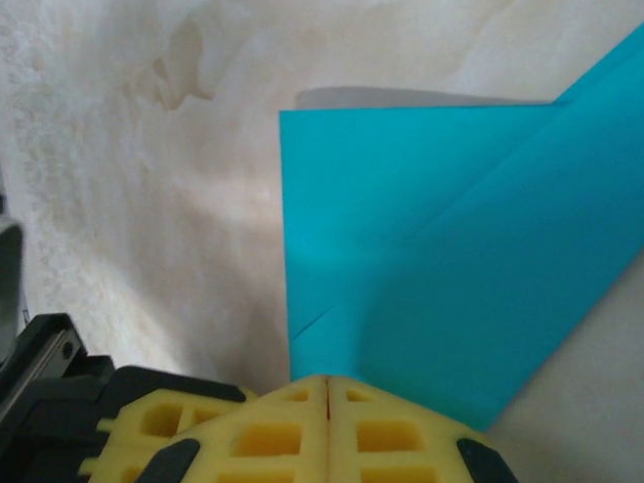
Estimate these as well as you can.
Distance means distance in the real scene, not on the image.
distance from the spot at pixel 90,231 to the spot at pixel 51,121? 3.7in
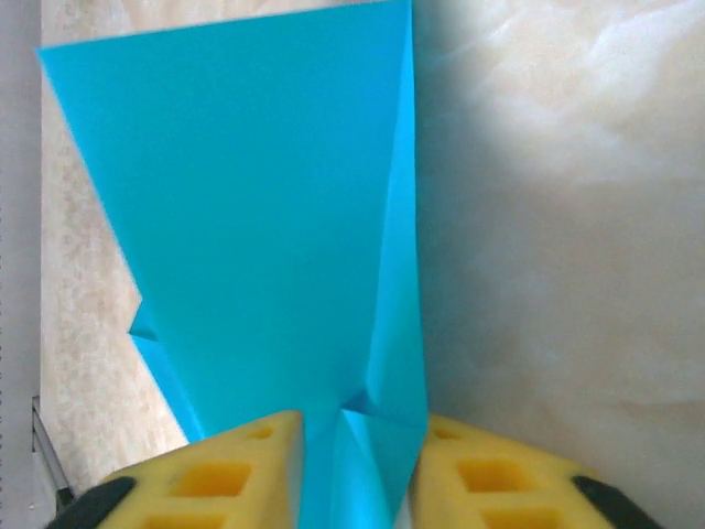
distance from the spot at pixel 343,175 to the spot at pixel 291,300? 1.2in
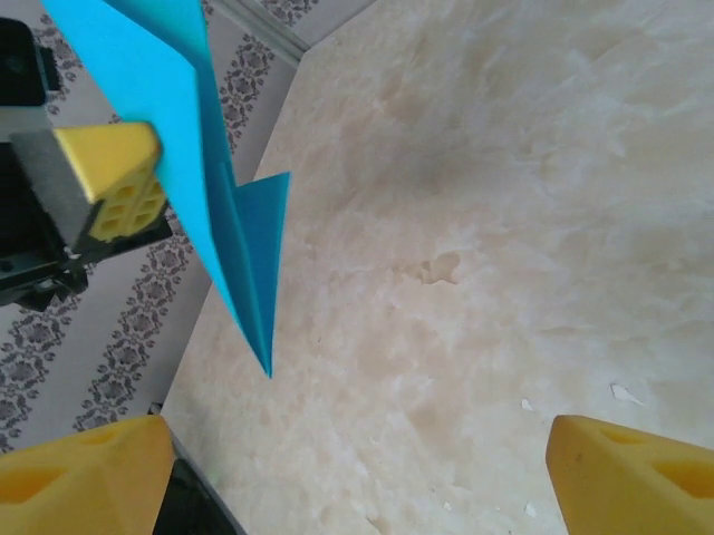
distance from the spot at pixel 565,52 to the spot at pixel 536,258? 6.7in
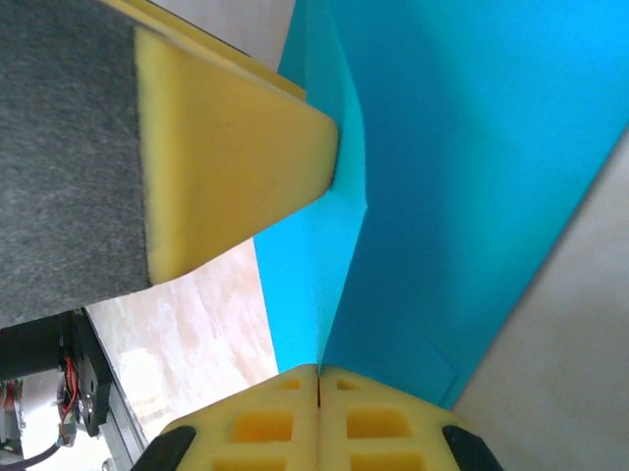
distance from the spot at pixel 523,261 to the spot at pixel 469,248? 0.4in
